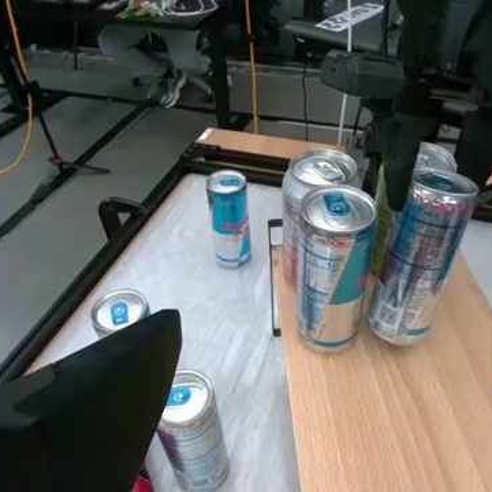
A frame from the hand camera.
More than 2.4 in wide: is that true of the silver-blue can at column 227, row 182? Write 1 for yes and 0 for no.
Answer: 0
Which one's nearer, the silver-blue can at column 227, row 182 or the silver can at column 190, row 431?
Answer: The silver can
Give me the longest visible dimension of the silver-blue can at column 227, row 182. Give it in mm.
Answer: About 139 mm
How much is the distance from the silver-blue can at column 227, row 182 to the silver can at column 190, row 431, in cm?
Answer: About 32.7 cm
